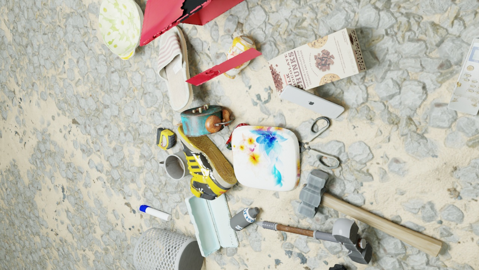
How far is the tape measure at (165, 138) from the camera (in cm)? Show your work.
Edges: (165, 128), (165, 149)
Real size parallel to the image plane ≈ 6.9 cm
Size in the image = 149 - 128 = 21 px
Focal length ≈ 340 px
Depth = focal length * real size / size in the image = 340 * 6.9 / 21 = 111.7 cm
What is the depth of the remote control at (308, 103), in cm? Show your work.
Edges: (283, 90), (341, 114)
Real size parallel to the image plane ≈ 14.3 cm
Size in the image = sqrt((341 - 283)^2 + (114 - 90)^2) = 63 px
Depth = focal length * real size / size in the image = 340 * 14.3 / 63 = 77.2 cm
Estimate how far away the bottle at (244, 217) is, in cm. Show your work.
Edges: (230, 227), (258, 208)
Real size parallel to the image plane ≈ 9.8 cm
Size in the image = sqrt((258 - 230)^2 + (227 - 208)^2) = 34 px
Depth = focal length * real size / size in the image = 340 * 9.8 / 34 = 98.0 cm
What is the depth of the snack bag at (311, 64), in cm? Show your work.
Edges: (272, 77), (360, 47)
Real size parallel to the image plane ≈ 21.1 cm
Size in the image = sqrt((360 - 272)^2 + (77 - 47)^2) = 93 px
Depth = focal length * real size / size in the image = 340 * 21.1 / 93 = 77.1 cm
